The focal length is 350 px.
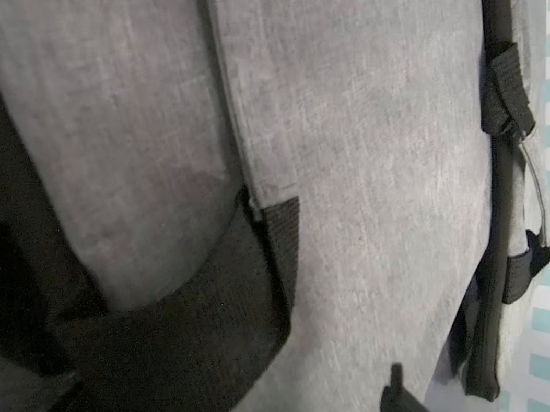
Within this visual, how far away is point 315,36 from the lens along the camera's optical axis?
0.335ft

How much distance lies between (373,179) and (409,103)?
0.149 feet

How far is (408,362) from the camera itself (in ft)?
0.554

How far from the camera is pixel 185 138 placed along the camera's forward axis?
71 millimetres

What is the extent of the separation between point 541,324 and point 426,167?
496mm

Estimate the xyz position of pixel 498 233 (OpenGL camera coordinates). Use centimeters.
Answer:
(17.2, -2.1, -29.8)

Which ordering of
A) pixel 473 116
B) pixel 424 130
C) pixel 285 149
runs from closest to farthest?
1. pixel 285 149
2. pixel 424 130
3. pixel 473 116

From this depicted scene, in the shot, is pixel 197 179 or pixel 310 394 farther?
pixel 310 394

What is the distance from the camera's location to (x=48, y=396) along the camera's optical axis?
3.24 inches

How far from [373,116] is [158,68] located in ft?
0.291

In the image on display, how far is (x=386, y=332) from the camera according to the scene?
5.88 inches

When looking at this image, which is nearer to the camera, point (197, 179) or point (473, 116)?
point (197, 179)

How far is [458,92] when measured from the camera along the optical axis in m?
0.219

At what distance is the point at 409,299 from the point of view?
167mm

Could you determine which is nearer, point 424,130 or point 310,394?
point 310,394

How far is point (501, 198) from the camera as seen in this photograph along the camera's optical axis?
29.3 centimetres

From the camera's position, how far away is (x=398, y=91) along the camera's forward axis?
150 millimetres

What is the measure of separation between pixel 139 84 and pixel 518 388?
2.200 feet

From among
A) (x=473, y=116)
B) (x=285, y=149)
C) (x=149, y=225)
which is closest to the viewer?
(x=149, y=225)

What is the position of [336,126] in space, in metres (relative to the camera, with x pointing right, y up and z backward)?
(0.018, 0.023, -0.113)

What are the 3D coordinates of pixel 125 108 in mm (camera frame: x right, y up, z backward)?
(-28, 17, -61)

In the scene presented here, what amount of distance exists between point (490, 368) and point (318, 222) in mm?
303

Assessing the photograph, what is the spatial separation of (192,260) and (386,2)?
4.70 inches
